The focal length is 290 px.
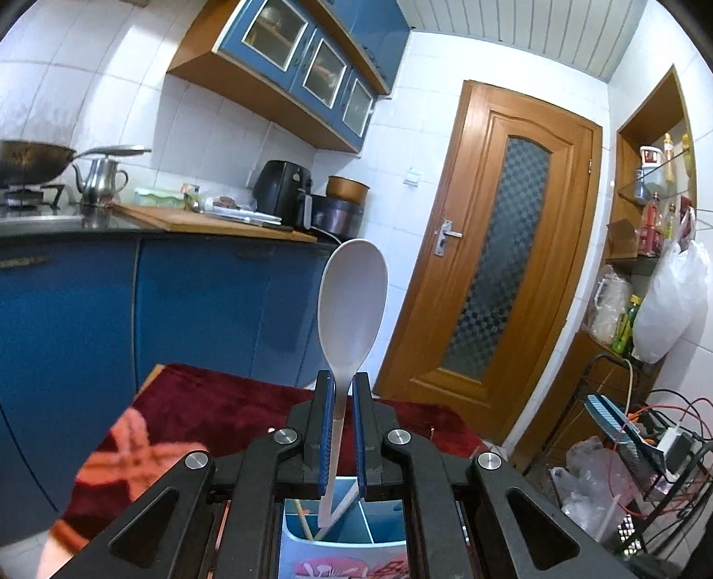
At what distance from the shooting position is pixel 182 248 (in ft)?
1.863

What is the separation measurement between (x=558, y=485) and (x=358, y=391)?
0.619 meters

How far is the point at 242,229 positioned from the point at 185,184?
1.824ft

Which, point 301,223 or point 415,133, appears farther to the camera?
point 415,133

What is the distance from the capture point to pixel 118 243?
0.413 metres

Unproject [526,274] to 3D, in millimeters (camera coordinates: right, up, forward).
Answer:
(847, 84, 1271)

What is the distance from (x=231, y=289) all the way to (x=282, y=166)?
0.608 m

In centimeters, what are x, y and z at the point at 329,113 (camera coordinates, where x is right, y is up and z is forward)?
(-11.6, 80.7, 115.3)

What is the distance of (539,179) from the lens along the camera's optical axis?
118.7 cm

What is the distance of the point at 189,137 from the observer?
894 millimetres

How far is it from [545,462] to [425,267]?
41.33 inches

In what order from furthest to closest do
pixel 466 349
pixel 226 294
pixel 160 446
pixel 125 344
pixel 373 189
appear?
pixel 373 189, pixel 466 349, pixel 226 294, pixel 125 344, pixel 160 446

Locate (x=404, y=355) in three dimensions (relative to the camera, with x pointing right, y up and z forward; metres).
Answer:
(0.254, -0.343, 1.483)

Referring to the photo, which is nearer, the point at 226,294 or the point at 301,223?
the point at 226,294

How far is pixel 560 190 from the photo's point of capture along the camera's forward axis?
1.156m

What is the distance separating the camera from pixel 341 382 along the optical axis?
11.6cm

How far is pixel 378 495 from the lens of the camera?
6.3cm

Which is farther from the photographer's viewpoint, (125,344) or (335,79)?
(335,79)

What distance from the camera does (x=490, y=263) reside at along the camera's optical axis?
1318 mm

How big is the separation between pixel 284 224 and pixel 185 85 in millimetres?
743

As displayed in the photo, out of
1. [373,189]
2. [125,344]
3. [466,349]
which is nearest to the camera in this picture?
[125,344]

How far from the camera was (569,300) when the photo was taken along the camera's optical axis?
1197mm

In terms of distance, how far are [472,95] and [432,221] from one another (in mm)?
777
